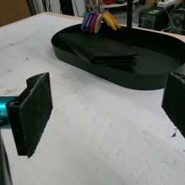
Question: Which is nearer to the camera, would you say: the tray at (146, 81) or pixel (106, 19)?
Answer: the tray at (146, 81)

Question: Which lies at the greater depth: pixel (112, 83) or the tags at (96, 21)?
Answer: the tags at (96, 21)

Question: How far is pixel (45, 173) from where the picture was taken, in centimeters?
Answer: 17.6 cm

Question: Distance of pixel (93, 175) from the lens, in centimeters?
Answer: 16.8 cm

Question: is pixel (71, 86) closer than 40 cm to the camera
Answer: yes

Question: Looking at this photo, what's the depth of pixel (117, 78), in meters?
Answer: 0.264 m

